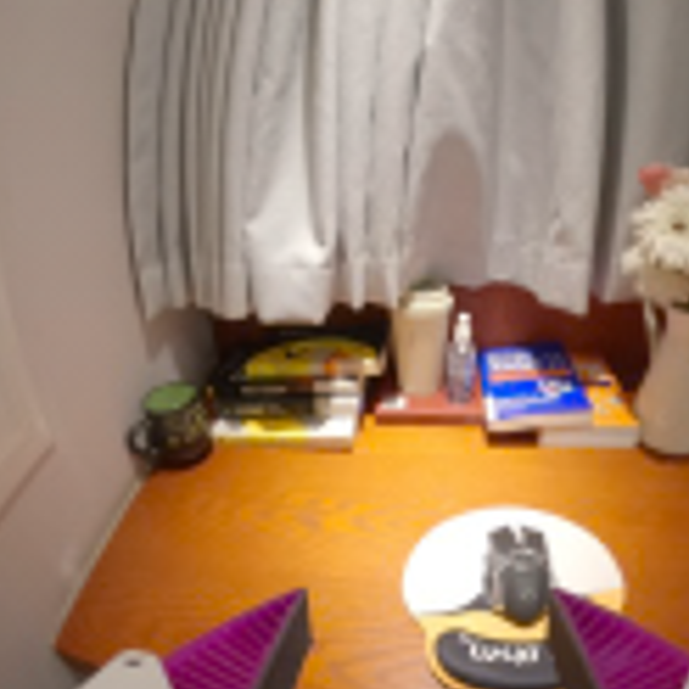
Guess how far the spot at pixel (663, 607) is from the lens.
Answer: approx. 0.365 m
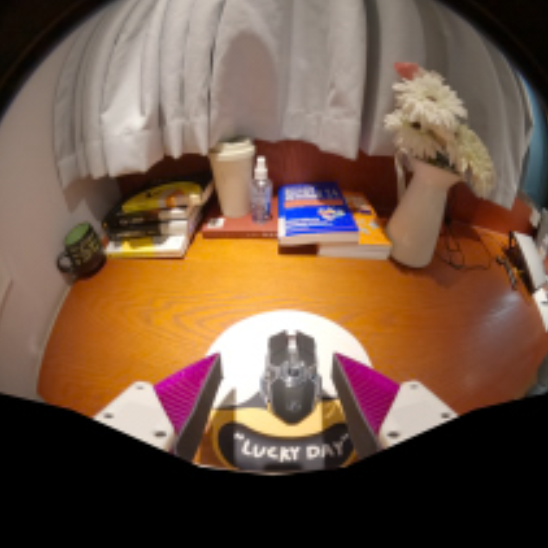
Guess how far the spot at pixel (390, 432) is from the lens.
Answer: approx. 0.063 m
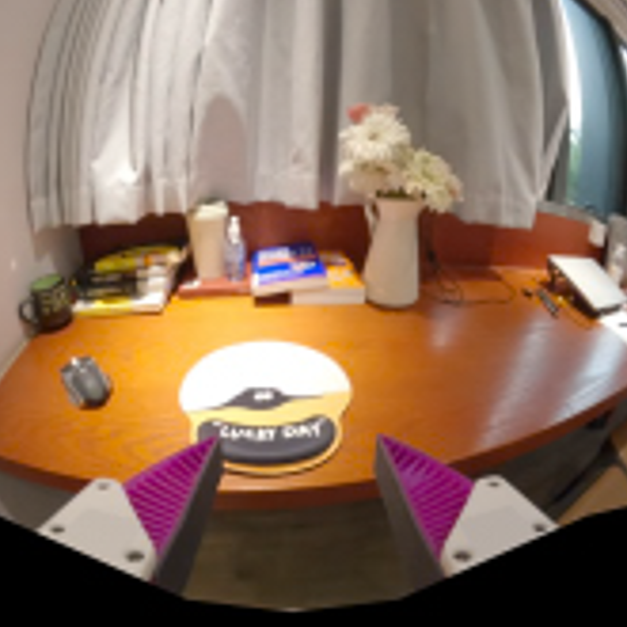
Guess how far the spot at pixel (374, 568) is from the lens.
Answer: approx. 0.845 m
